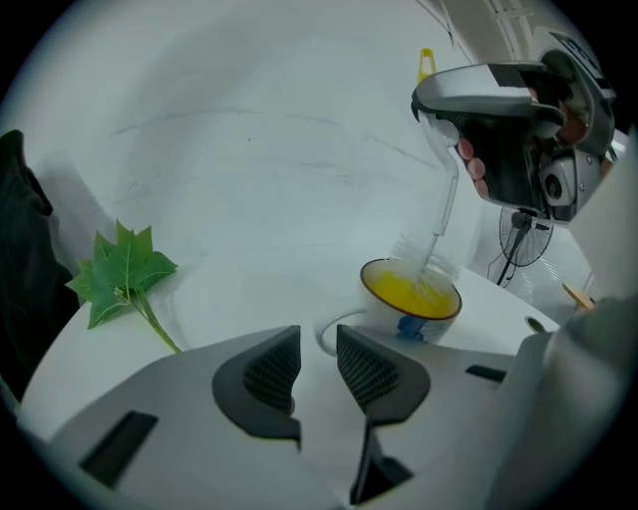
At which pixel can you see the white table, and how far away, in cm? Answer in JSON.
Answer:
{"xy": [248, 289], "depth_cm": 29.6}

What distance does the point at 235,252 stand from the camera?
13.72 inches

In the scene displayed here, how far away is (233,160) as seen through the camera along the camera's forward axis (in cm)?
26.8

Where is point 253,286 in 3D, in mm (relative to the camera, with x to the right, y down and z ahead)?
(-142, 71, 306)

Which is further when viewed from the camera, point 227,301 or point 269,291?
point 269,291

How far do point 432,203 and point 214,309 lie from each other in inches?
32.61

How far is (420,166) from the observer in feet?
1.491

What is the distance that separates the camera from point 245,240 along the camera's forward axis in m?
0.347

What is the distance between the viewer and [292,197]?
0.349m

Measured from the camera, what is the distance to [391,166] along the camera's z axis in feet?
1.351

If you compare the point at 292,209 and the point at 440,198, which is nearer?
the point at 292,209

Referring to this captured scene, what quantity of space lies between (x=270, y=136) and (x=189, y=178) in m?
0.198

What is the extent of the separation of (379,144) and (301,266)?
0.417 m

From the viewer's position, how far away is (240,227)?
331 millimetres

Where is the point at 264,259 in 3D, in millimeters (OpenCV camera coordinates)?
(-138, 15, 365)

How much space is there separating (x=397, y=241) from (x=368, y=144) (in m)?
0.362

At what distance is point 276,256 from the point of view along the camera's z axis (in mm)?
378

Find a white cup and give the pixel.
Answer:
[411,297]

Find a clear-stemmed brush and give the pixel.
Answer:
[445, 214]

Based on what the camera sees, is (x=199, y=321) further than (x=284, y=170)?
No
